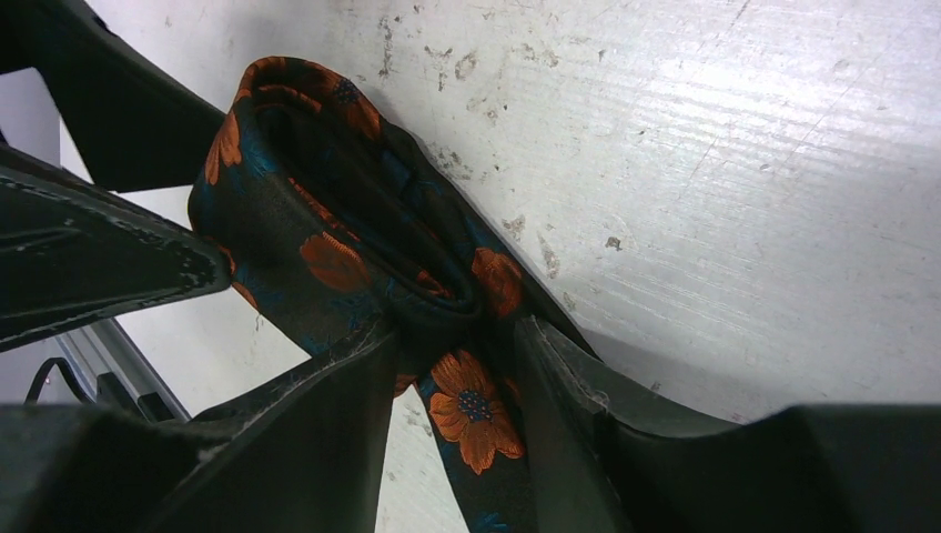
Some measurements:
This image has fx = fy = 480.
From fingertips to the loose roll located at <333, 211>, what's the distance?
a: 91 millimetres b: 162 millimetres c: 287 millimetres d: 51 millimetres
d
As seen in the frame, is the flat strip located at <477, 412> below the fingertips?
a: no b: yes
b
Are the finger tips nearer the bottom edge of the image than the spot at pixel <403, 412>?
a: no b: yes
a
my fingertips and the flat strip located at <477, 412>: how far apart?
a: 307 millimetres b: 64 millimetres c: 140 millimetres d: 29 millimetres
d
